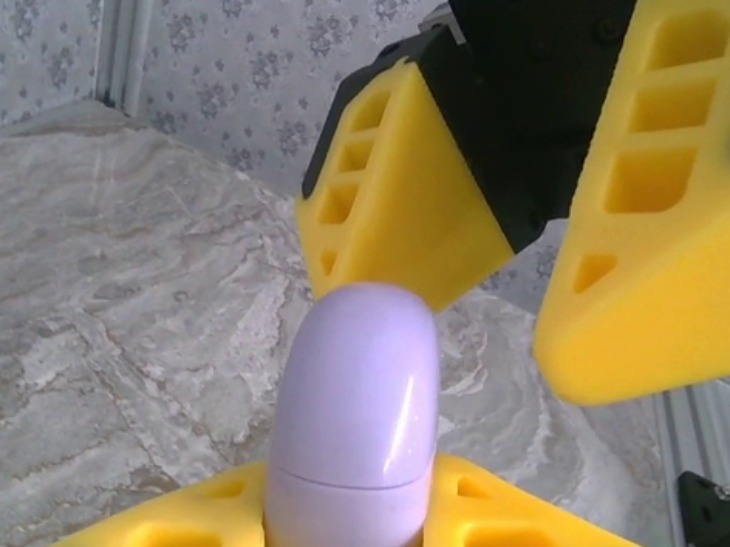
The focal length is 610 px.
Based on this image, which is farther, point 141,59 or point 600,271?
point 141,59

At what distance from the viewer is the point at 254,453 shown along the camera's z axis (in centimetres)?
40.8

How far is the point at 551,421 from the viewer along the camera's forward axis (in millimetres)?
546

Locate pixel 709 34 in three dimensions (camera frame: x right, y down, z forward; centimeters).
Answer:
(5.0, -3.5, 9.1)

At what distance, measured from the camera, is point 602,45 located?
0.430 ft

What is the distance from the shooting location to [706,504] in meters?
0.52

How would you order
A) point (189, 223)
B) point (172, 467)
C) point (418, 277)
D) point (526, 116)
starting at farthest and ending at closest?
point (189, 223) > point (172, 467) > point (526, 116) > point (418, 277)

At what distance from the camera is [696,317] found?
0.08 metres

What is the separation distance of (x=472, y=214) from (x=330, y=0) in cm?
59.4

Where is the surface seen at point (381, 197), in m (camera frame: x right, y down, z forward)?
(0.003, -0.016, 0.124)

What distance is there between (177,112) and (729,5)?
0.78 m

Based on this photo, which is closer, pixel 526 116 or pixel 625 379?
pixel 625 379

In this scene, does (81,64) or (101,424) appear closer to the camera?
(101,424)

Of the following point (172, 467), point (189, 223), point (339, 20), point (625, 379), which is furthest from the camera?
point (339, 20)

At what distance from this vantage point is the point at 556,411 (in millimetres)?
558

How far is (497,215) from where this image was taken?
0.15m

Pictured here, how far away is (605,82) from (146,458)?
13.58 inches

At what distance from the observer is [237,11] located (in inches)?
27.54

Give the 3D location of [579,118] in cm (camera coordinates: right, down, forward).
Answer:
(5.1, -3.7, 14.7)

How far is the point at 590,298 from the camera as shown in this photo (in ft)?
0.27

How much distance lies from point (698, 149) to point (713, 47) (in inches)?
0.85
